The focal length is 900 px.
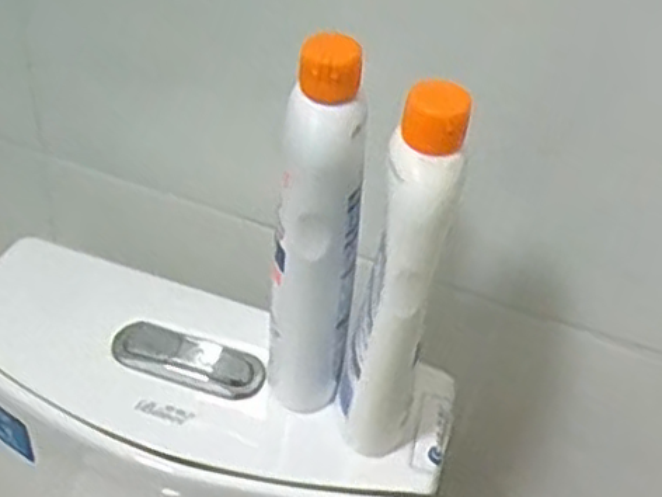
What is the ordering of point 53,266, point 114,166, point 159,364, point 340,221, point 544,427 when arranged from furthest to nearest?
point 114,166 → point 544,427 → point 53,266 → point 159,364 → point 340,221

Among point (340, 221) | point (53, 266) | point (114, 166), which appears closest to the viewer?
point (340, 221)

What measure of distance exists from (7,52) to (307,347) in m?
0.309

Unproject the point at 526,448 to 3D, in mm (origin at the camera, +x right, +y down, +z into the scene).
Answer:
(168, 172, 782)

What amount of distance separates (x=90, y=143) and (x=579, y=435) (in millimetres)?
509

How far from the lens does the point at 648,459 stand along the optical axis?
737 mm

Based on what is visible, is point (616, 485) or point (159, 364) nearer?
point (159, 364)

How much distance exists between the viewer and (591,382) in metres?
0.742

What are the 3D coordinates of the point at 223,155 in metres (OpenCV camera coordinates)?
(-0.118, -0.102, 0.990)

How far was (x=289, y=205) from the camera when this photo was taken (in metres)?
0.489

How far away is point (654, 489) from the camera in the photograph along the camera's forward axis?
2.437ft

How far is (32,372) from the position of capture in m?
0.741

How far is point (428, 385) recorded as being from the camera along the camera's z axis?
615 millimetres

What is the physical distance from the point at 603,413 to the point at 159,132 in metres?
0.494

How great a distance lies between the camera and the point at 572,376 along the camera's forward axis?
74.5 centimetres

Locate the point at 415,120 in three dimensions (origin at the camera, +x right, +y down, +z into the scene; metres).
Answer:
(0.040, -0.060, 0.425)

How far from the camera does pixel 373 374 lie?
1.711 feet

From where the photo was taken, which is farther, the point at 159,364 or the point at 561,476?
the point at 561,476

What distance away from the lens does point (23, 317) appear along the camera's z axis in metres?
0.705

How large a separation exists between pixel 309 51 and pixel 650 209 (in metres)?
0.498

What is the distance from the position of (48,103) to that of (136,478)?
0.332m

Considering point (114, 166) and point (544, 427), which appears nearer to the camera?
point (544, 427)

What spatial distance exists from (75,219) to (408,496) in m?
0.476
